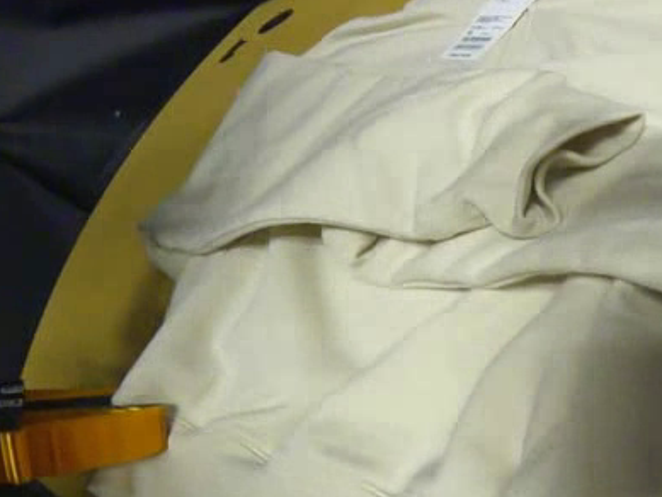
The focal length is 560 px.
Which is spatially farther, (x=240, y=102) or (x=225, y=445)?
(x=240, y=102)

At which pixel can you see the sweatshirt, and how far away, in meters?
(625,235), 0.179 meters

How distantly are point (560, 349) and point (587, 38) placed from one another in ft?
0.783

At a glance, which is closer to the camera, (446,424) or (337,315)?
(446,424)

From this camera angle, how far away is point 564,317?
178mm

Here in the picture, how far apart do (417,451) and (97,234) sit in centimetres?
53.7

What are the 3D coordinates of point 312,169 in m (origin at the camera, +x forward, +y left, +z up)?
(0.300, 0.012, 0.049)

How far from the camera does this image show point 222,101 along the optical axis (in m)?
0.593

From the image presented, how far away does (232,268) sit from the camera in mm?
323

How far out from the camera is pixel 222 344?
0.300m

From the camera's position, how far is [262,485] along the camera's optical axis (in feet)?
0.741

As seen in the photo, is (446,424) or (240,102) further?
(240,102)

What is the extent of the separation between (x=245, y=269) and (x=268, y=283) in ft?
0.088

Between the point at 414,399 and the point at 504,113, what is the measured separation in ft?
0.506

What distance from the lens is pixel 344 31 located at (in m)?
0.464

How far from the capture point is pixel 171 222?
405mm

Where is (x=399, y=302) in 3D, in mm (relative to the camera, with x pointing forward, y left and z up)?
(245, -31, -28)

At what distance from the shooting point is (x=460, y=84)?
0.896ft
